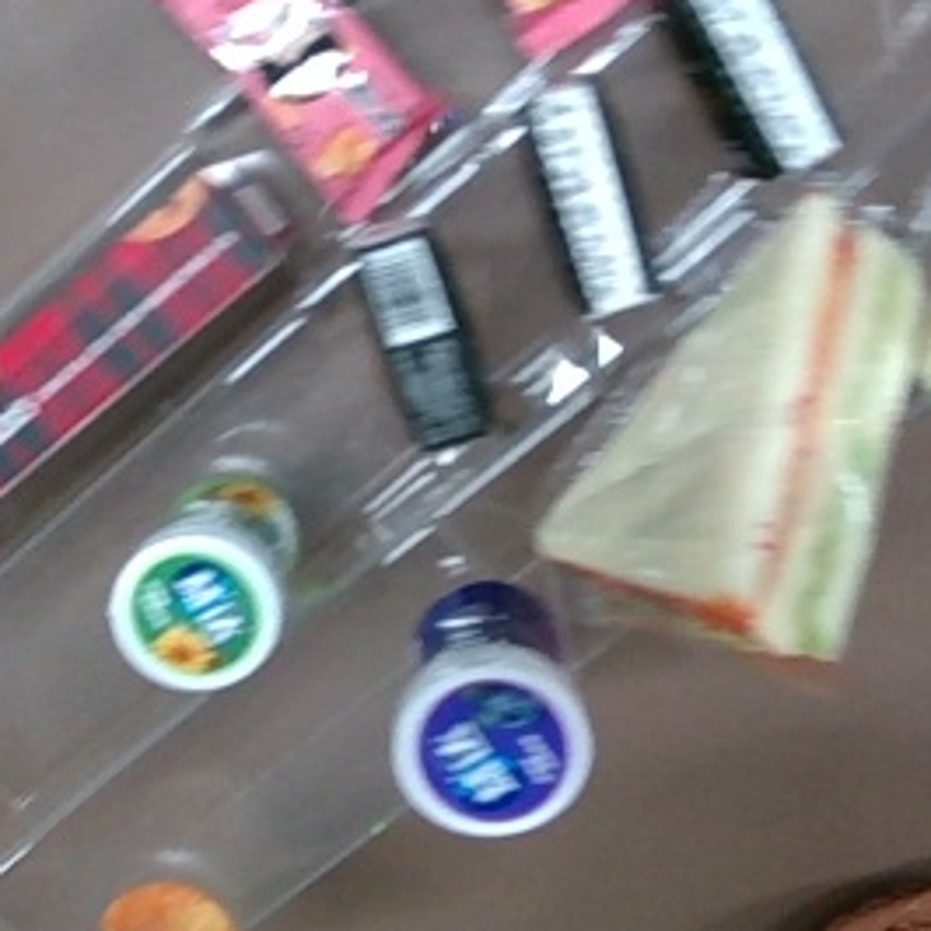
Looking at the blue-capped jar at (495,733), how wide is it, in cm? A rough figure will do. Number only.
5
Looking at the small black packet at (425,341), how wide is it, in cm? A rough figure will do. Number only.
3
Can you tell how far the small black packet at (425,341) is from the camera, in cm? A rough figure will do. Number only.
45
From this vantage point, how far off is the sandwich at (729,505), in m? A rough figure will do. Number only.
0.36
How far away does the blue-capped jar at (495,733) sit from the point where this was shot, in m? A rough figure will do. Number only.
0.39
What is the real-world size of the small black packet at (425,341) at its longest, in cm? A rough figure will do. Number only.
7
